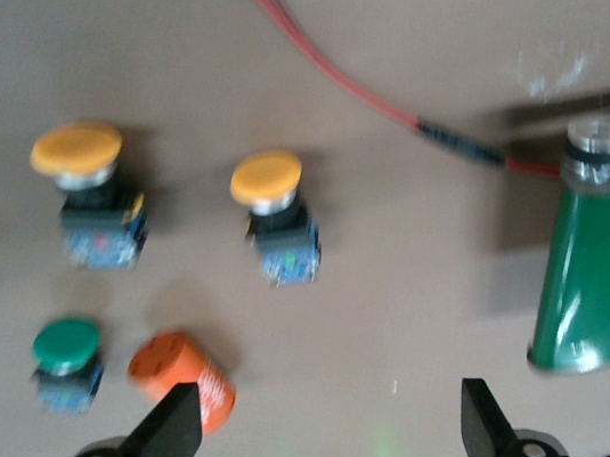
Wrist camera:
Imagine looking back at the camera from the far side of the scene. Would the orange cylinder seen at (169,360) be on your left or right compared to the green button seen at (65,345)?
left
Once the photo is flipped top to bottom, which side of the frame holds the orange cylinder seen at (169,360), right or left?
left
